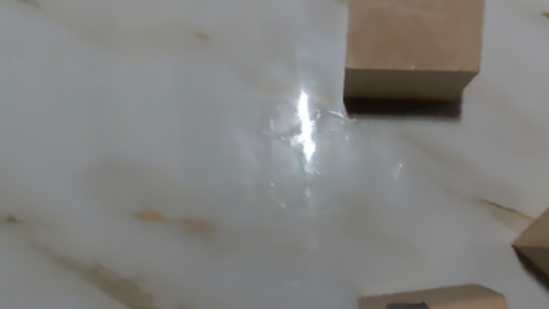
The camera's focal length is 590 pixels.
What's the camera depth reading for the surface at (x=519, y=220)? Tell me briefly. 0.30 metres, roughly.
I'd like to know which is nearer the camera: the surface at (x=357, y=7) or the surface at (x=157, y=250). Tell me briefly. That would be the surface at (x=357, y=7).
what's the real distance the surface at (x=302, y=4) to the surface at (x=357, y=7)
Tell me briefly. Approximately 0.07 metres.
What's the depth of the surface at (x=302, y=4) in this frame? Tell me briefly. About 0.33 metres.
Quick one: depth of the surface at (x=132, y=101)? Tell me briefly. Close to 0.33 metres.
